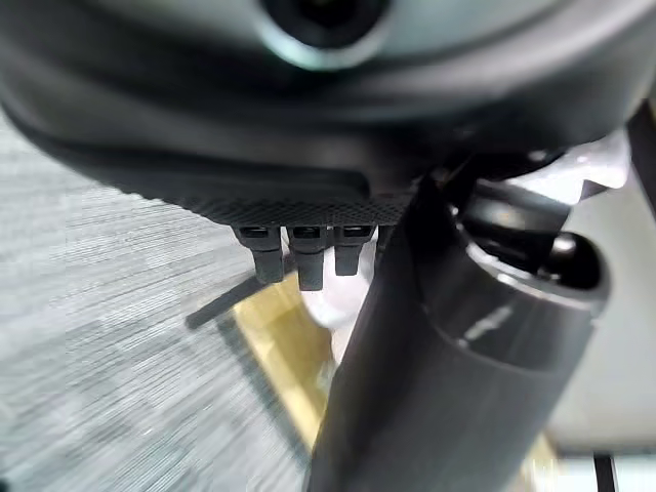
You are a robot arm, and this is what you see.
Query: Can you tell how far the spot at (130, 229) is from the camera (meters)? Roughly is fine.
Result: 0.52 meters
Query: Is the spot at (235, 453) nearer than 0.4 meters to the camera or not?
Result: no
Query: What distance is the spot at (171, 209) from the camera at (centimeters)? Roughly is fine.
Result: 58 centimeters
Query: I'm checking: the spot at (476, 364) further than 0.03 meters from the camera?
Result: yes
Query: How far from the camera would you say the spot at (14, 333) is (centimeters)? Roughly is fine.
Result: 39 centimeters
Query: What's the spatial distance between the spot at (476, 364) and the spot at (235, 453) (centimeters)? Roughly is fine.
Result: 59 centimeters
